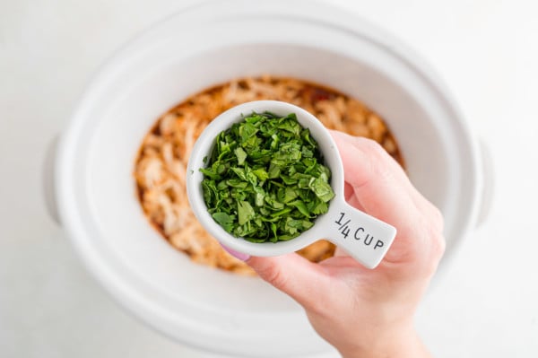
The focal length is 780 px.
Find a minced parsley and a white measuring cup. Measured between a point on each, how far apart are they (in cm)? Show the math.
Minced parsley: pixel (266, 179), depth ~ 33.6 cm
White measuring cup: pixel (325, 226), depth ~ 32.9 cm
Gap across the image ~ 3.2 cm
Depth gap = 33.6 - 32.9 = 0.7 cm
Distance = sqrt(gap across the image**2 + depth gap**2) = sqrt(3.2**2 + 0.7**2) = 3.3 cm
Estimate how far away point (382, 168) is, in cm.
38.3
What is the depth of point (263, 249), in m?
0.331
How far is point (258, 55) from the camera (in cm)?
46.8
